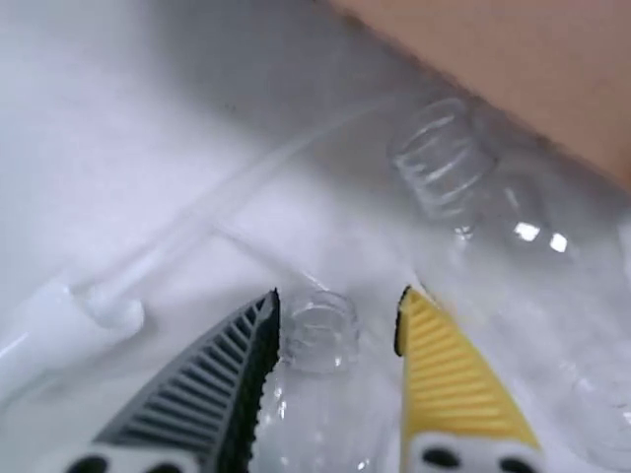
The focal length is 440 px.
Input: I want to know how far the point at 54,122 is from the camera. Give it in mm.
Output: 111 millimeters
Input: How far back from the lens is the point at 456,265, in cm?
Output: 13.7 centimeters
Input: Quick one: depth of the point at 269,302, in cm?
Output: 12.7 centimeters
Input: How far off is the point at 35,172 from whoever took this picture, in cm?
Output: 11.6 centimeters
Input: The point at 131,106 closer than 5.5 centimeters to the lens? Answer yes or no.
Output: No
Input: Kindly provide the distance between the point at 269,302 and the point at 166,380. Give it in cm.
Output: 4.0 centimeters
